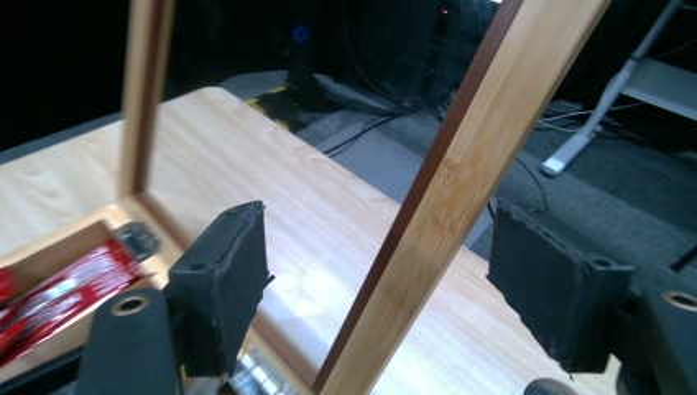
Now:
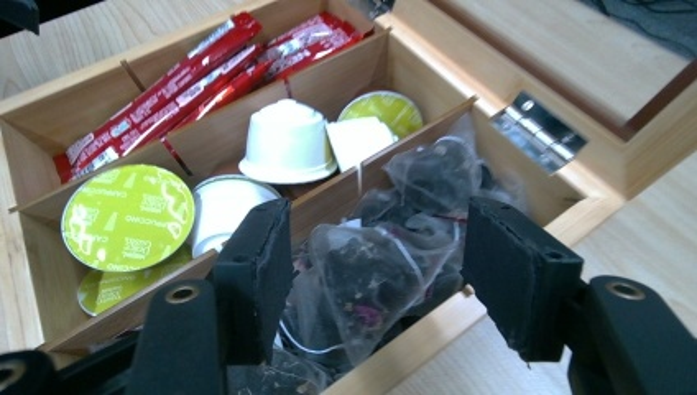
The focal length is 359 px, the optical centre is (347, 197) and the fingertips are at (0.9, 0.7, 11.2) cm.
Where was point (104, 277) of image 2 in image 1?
out of view
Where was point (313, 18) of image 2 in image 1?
[93, 251]
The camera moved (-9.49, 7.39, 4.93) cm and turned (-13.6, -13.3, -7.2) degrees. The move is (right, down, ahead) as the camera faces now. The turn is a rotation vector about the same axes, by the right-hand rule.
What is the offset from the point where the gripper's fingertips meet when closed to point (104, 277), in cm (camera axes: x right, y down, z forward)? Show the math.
Match in image 1: out of view, so can't triangulate
Depth ≈ 16.9 cm
Right of the camera ≈ -11.6 cm
Down from the camera ≈ 3.8 cm
From the fingertips = (right, down, depth) - fingertips = (-11.6, 3.8, 16.9) - (0.9, 0.7, 11.2) = (-12.5, 3.1, 5.7) cm
Between the fingers? no
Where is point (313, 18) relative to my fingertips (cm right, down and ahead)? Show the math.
Match in image 1: (93, 251)
Lens distortion: small
Corrected for the turn = (93, 251) rotated by (13.6, 13.3, 7.2) degrees = (203, 140)
Disparity in y = 140 - 18 = 122 px
Pixels from centre = 140 - 197 = -57 px
Depth = (focal length × move down - pixels from centre × move ahead) / disparity = (359 × 7.39 - (-57) × 4.93) / 122 = (2653.01 - (-281.01)) / 122 = 2934.02 / 122 = 24.0 cm
Right of the camera = (x - centre x) × depth / focal length = (313 - 347) × 24.0 / 359 = -2.3 cm
Down from the camera = (y - centre y) × depth / focal length = (18 - 197) × 24.0 / 359 = -12.0 cm
From the fingertips = (right, down, depth) - fingertips = (-2.3, -12.0, 24.0) - (0.9, 0.7, 11.2) = (-3.2, -12.7, 12.8) cm
Between the fingers? no
